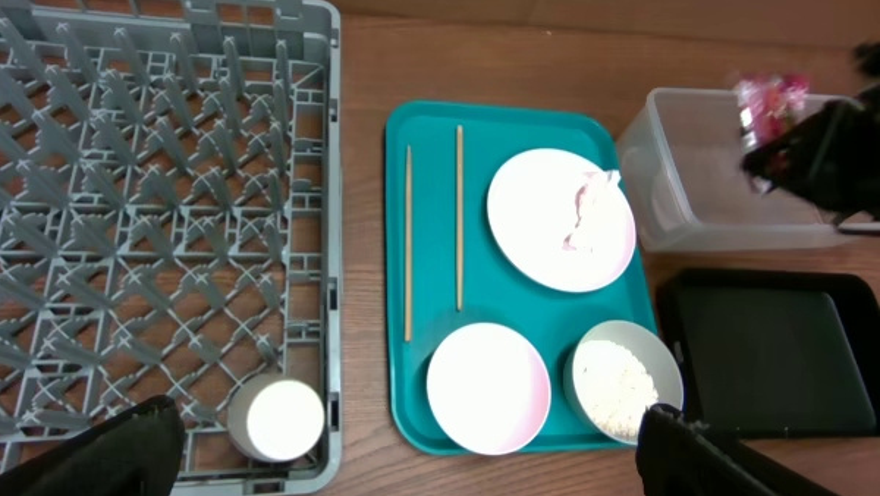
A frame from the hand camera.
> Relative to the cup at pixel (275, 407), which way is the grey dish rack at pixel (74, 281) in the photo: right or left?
left
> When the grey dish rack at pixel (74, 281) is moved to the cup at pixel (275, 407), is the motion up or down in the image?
down
